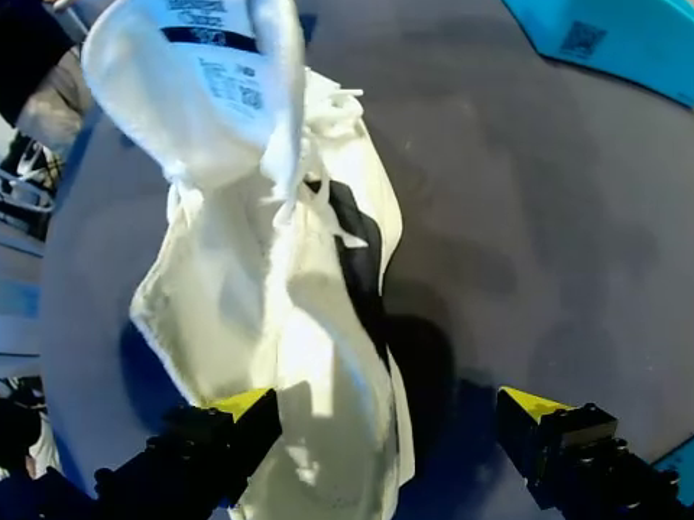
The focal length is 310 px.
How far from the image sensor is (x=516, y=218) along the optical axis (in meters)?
0.18

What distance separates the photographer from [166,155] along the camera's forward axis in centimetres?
9.3

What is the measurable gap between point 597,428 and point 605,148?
0.836 ft

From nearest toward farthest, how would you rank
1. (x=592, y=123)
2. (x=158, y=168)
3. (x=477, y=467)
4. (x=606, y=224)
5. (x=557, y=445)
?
(x=557, y=445) < (x=477, y=467) < (x=606, y=224) < (x=592, y=123) < (x=158, y=168)

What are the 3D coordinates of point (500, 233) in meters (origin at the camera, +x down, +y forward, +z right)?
(-0.019, 0.182, 0.101)

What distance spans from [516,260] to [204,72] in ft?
0.64

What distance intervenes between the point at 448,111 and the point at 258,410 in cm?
23.2

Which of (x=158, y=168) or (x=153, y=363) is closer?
(x=153, y=363)

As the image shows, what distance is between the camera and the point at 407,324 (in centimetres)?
17.9

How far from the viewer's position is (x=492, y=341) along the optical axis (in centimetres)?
16.8

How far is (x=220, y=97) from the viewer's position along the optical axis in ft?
0.29

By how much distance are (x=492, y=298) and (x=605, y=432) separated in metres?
0.13

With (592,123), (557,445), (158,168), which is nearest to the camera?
(557,445)

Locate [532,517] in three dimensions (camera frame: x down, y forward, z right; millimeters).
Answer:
(187, 128, 127)

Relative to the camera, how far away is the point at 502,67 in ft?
0.71

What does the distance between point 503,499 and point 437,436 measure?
75 mm

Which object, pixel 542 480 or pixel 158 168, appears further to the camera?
pixel 158 168

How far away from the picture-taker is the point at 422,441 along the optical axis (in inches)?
6.33

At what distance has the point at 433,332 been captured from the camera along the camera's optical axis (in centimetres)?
17.6

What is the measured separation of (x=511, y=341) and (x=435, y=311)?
0.174ft

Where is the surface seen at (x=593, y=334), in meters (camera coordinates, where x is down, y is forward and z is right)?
(0.049, 0.155, 0.169)

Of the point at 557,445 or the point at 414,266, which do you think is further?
the point at 414,266

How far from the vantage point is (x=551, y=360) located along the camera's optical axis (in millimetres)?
157
